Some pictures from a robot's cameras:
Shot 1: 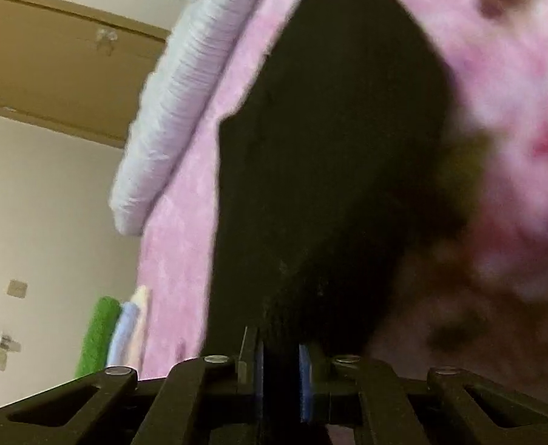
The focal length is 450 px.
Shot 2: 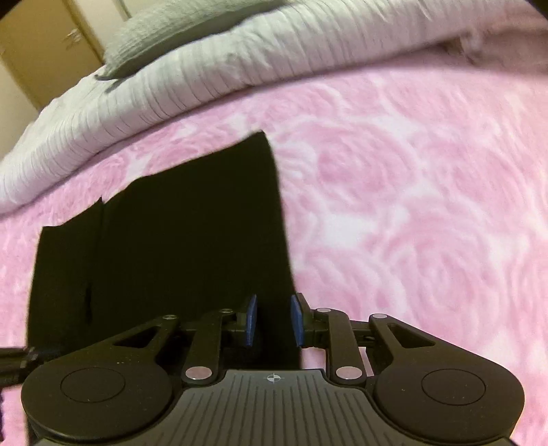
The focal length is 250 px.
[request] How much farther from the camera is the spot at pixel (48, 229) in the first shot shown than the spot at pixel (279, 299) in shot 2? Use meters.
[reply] 2.05m
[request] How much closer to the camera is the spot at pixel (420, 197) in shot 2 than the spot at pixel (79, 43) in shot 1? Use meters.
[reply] 2.05m
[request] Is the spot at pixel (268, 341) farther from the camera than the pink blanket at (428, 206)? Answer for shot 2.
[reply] No
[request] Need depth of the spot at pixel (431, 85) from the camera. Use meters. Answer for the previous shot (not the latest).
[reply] 0.28m
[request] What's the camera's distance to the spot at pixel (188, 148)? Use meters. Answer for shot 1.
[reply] 1.18m
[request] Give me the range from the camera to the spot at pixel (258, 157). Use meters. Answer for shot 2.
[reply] 0.26m
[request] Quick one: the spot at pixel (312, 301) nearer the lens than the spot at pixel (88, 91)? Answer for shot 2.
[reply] Yes
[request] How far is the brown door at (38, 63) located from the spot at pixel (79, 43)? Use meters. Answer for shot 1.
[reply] 0.31m
